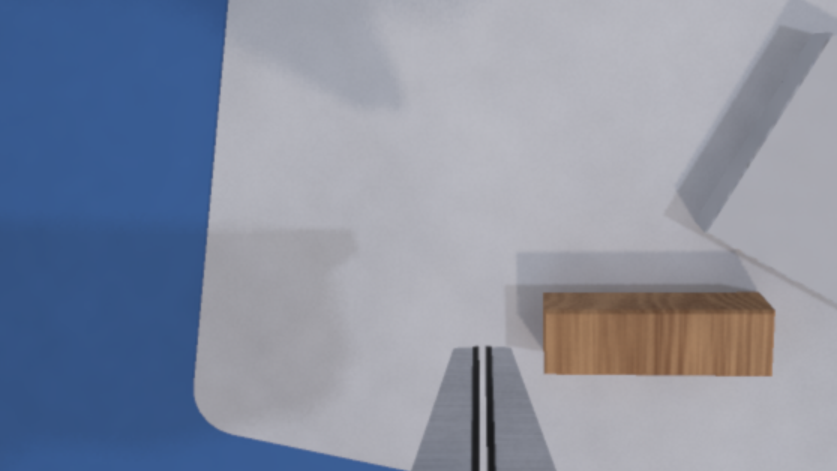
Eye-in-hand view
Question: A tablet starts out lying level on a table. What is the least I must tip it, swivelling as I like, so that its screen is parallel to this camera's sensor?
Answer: 18°

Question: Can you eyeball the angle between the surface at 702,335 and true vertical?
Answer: 90°

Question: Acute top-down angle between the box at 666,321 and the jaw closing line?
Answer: 1°

